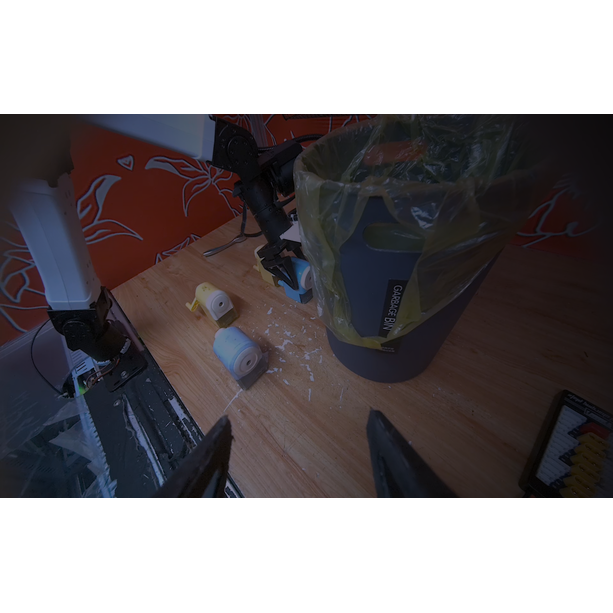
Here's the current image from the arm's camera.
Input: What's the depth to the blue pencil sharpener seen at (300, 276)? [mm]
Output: Roughly 427 mm
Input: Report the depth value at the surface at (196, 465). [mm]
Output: Roughly 68 mm
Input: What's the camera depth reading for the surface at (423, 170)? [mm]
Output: Roughly 296 mm
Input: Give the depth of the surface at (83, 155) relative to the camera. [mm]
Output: Roughly 537 mm
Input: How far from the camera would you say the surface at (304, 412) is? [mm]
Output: Roughly 334 mm
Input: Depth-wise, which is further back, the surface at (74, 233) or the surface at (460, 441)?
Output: The surface at (74, 233)
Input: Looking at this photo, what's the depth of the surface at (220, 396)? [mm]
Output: Roughly 371 mm
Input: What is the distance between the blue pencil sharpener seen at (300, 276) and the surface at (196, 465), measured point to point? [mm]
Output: Roughly 373 mm
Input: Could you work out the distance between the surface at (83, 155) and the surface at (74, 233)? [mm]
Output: Roughly 381 mm
